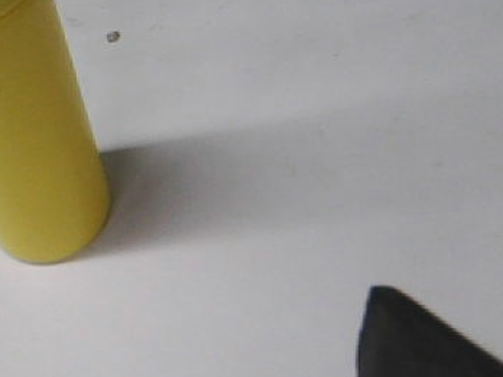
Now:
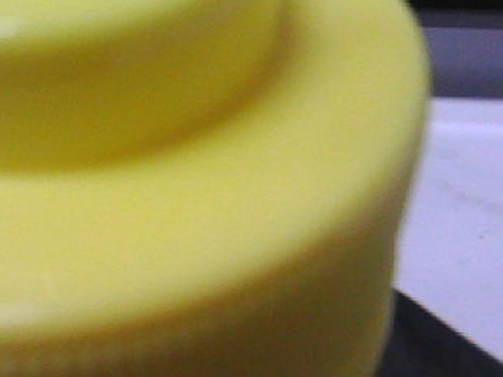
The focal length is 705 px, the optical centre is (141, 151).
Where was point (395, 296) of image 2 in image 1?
on the gripper
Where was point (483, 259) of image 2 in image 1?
[219, 15]
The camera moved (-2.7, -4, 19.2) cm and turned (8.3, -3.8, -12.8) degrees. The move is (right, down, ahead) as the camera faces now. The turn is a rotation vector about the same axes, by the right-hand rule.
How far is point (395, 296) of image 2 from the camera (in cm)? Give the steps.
Match in image 1: it moves with the camera, so can't triangulate
Depth by eye ≈ 11.3 cm
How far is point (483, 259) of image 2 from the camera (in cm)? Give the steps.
Match in image 1: (219, 15)
Lens distortion: small
Corrected for the turn = (219, 15) rotated by (-8.3, 3.8, 12.8) degrees = (282, 143)
Parallax in x = 282 - 483 = -201 px
Pixels from centre = 282 - 141 = 141 px
Depth = (focal length × move right - pixels from centre × move ahead) / parallax = (705 × (-2.7) - 141 × 19.2) / (-201) = (-1903.5 - 2707.2) / (-201) = -4610.7 / (-201) = 22.9 cm
